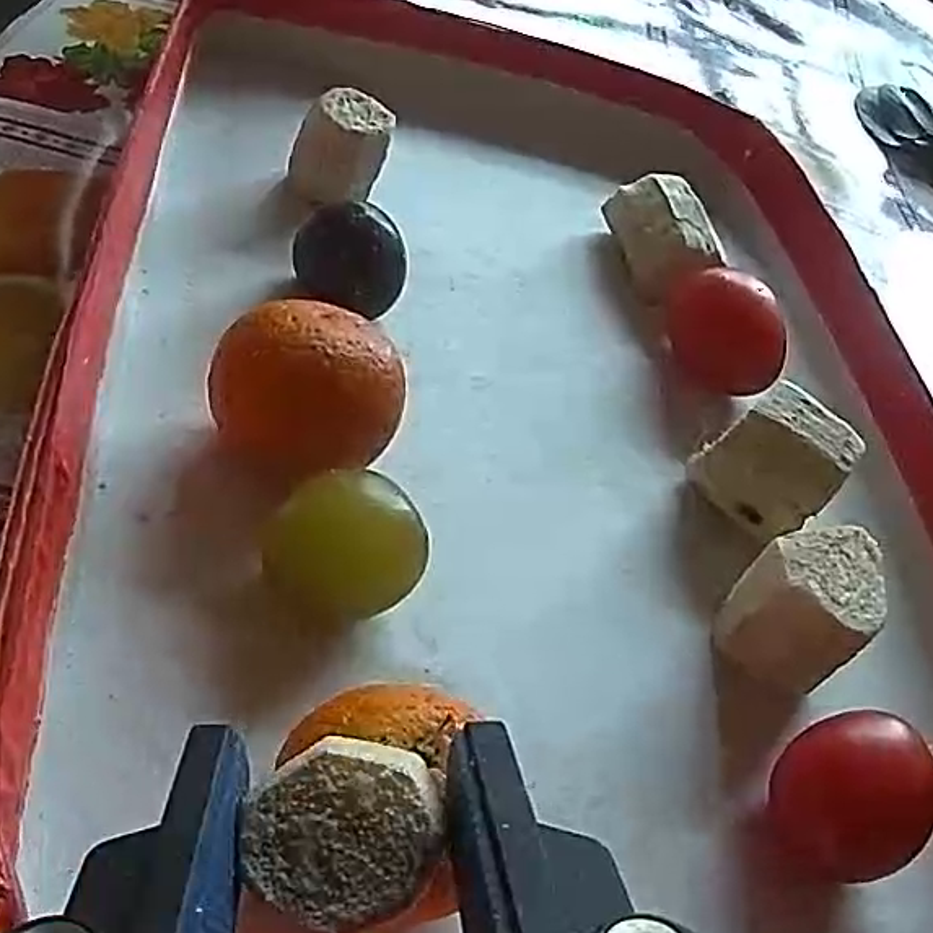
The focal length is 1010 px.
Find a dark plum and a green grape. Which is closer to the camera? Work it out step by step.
Dark plum: at (349, 259), depth ~ 21.8 cm
Green grape: at (344, 543), depth ~ 16.3 cm
Comparison: 16.3 < 21.8
Closer: green grape
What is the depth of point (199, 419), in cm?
19.9
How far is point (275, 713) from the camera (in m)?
0.162
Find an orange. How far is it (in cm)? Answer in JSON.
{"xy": [378, 712], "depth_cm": 13.5}
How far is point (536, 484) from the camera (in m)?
0.212
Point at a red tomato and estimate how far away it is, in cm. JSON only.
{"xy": [855, 795], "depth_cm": 14.9}
